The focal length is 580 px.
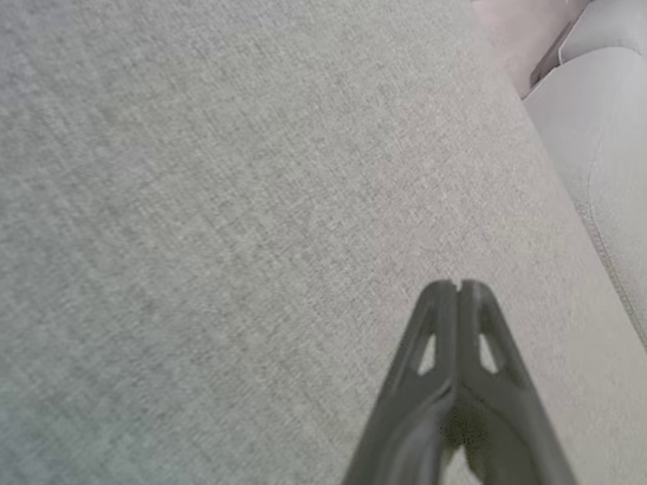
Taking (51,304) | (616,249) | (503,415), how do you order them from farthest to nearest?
(616,249) → (51,304) → (503,415)

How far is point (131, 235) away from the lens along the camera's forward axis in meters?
0.136

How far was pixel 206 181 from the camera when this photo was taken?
153 mm

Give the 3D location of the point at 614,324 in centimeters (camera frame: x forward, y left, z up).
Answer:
(34.1, -18.4, -5.3)

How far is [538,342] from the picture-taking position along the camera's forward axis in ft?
0.805

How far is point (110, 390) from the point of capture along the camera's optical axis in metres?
0.124

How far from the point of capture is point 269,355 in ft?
0.490

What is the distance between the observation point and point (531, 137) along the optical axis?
0.353 m

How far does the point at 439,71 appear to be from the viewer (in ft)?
0.884

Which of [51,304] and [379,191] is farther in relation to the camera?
[379,191]

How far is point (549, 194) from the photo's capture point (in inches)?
13.39

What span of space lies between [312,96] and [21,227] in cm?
9.8

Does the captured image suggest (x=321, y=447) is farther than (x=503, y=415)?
Yes

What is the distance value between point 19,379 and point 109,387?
1.5 centimetres

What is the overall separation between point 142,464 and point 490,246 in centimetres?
16.8

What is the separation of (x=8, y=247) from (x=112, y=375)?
0.100ft

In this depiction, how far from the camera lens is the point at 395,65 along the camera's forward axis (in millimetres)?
238

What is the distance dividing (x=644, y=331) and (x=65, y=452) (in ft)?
2.102

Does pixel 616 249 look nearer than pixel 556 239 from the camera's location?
No

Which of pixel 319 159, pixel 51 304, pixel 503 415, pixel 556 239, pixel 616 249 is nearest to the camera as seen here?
pixel 503 415

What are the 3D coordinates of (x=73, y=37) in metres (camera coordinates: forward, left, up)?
(0.143, 0.054, 0.046)

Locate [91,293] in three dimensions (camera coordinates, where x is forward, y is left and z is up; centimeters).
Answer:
(12.7, 4.5, -1.0)
